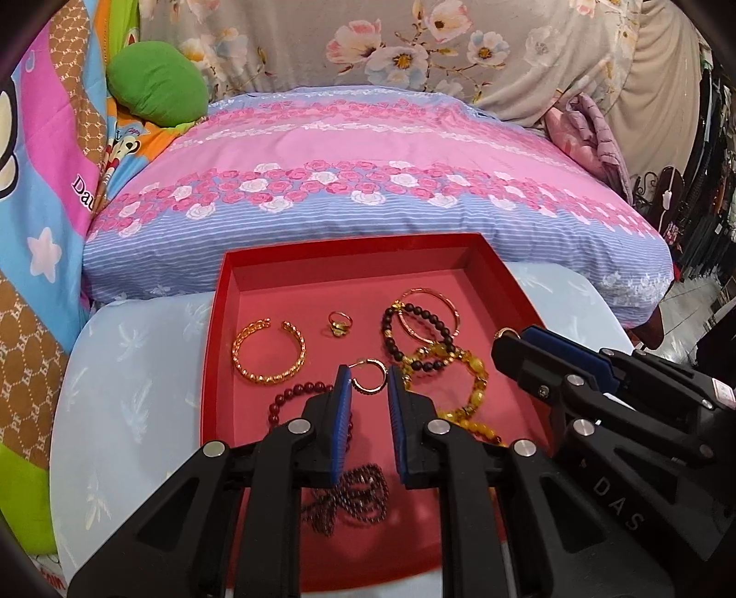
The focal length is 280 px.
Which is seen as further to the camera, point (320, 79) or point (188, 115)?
point (320, 79)

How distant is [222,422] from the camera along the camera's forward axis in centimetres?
15.3

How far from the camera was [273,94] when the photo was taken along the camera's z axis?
0.70 meters

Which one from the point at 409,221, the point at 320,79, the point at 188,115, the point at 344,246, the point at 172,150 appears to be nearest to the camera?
the point at 344,246

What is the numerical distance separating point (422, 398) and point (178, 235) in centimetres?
29.1

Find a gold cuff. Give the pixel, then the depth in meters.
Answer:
(268, 352), 0.212 meters

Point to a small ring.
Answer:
[339, 322]

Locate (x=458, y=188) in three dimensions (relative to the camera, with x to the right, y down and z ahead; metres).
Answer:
(0.123, -0.150, 0.353)

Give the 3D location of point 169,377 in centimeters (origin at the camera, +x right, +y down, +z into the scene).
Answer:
(-16.4, 6.5, 18.5)

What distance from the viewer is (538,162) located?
563 millimetres

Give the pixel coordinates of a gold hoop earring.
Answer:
(368, 375)

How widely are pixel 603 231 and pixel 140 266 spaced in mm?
705

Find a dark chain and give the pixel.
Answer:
(354, 498)

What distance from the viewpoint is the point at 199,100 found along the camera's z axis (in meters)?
0.52

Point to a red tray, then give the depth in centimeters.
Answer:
(215, 331), 17.5 centimeters

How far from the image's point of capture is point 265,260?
0.760 ft

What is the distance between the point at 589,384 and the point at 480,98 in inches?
45.45

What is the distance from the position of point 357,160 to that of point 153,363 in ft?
1.22

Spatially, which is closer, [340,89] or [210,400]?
[210,400]

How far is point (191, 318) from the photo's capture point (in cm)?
22.7

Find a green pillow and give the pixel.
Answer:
[156, 90]

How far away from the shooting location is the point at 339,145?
16.77 inches

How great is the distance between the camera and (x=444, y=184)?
1.166 feet
